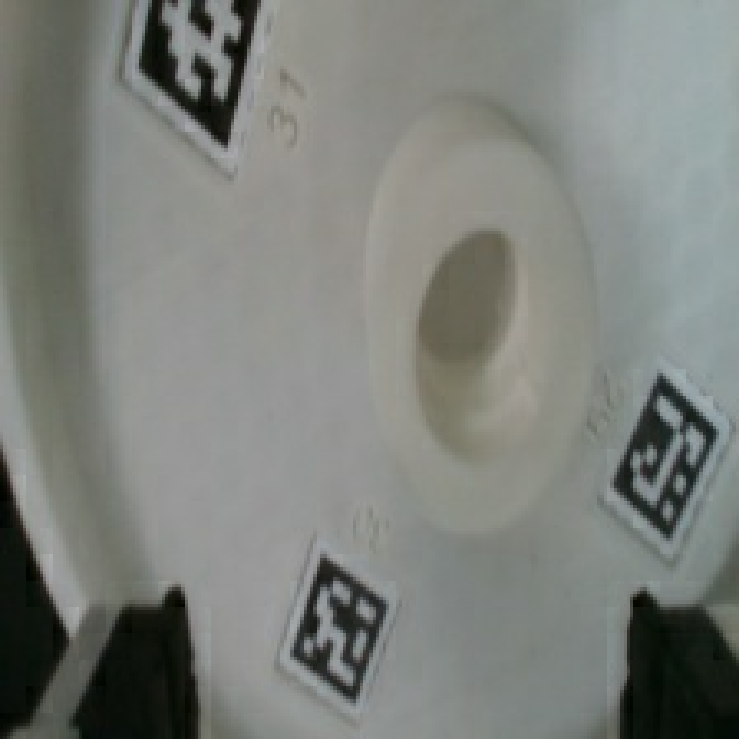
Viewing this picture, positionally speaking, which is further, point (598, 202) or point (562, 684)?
point (562, 684)

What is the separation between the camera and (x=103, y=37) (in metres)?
0.108

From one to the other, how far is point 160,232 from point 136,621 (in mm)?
56

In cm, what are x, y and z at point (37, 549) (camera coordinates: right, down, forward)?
(-7.5, 2.3, 11.6)

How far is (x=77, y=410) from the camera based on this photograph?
0.119 metres

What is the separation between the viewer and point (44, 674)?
14.4 cm

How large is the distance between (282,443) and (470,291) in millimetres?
50

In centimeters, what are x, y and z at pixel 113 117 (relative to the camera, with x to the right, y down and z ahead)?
(-5.6, -3.0, 11.2)

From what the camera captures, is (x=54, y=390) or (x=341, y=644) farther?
(x=341, y=644)

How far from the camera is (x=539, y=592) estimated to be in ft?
0.469

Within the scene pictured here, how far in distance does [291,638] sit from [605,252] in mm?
97

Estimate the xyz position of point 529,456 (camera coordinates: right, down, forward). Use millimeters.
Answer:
(31, 11, 105)

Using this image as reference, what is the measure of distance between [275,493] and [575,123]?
0.086 meters

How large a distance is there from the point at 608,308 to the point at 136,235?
0.110 meters

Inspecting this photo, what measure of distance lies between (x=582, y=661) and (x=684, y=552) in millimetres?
32

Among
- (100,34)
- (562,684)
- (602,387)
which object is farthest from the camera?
(562,684)

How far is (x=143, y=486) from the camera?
0.420ft

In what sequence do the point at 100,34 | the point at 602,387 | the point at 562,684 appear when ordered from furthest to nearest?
the point at 562,684
the point at 602,387
the point at 100,34

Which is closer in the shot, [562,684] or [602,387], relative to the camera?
[602,387]

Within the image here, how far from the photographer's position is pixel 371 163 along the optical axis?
116 mm

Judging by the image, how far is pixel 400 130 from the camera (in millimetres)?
114

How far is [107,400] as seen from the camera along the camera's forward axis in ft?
0.395

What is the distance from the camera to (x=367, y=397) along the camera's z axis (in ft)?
0.418
